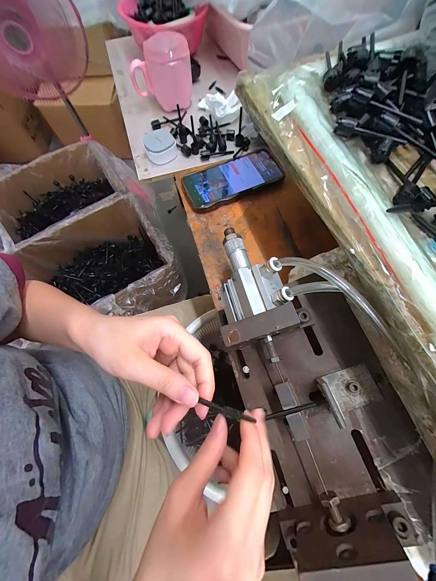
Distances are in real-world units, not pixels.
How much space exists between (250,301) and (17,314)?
0.250m

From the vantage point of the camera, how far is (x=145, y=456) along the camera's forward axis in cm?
37.3

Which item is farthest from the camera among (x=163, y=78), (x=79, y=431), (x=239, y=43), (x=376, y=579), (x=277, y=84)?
(x=239, y=43)

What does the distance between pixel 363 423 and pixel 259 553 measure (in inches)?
5.64

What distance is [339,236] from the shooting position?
193mm

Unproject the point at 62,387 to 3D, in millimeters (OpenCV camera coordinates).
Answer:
(-217, 136, 312)

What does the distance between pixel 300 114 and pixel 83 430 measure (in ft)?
1.467

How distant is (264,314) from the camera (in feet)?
0.663

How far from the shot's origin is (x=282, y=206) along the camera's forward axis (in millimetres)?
366

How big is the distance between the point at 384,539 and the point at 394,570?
0.019m

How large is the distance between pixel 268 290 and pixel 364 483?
195 mm

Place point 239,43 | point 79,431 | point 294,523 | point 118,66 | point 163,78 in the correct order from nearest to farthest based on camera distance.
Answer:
1. point 294,523
2. point 79,431
3. point 163,78
4. point 239,43
5. point 118,66

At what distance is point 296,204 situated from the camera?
0.357 m

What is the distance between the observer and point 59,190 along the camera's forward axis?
876 millimetres

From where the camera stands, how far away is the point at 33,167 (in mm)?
803

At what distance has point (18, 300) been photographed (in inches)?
9.73

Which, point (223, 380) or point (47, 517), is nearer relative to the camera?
point (47, 517)

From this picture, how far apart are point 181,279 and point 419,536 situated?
62.4 centimetres

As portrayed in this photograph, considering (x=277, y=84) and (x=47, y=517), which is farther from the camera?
(x=277, y=84)

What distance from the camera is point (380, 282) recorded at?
0.556 feet

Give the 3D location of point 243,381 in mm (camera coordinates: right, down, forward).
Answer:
(30, 106, 260)

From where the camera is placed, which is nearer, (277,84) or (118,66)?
(277,84)

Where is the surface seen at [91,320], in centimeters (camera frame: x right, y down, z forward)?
(-11.4, 2.8, 20.1)
